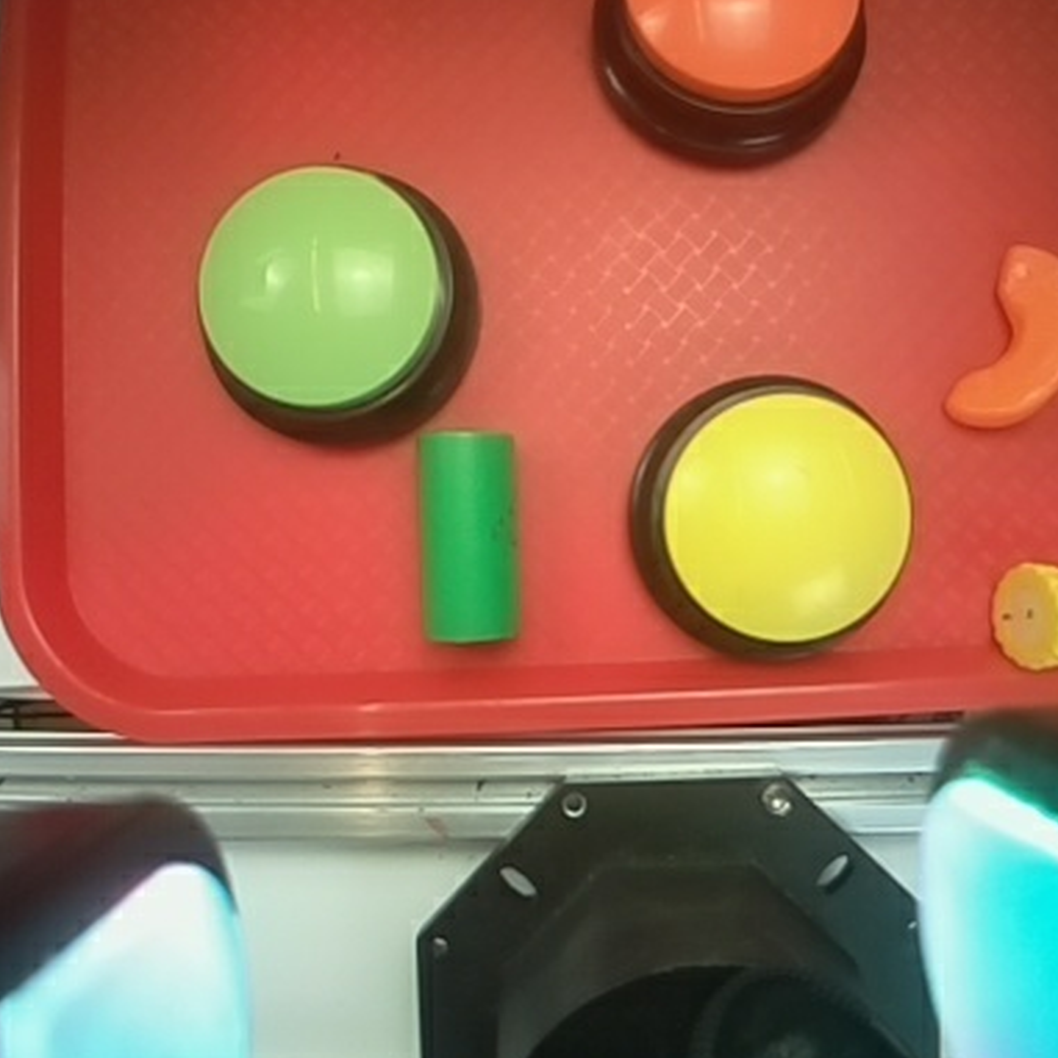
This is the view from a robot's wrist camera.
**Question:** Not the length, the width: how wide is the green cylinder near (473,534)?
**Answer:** 2.7 centimeters

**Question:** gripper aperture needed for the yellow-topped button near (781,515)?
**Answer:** 7.2 centimeters

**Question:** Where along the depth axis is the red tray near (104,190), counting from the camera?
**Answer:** 29.6 centimeters

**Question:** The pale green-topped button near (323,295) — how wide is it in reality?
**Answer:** 7.4 centimeters

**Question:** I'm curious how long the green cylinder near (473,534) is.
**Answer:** 6.3 centimeters

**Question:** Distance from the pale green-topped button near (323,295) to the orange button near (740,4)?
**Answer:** 14.9 centimeters

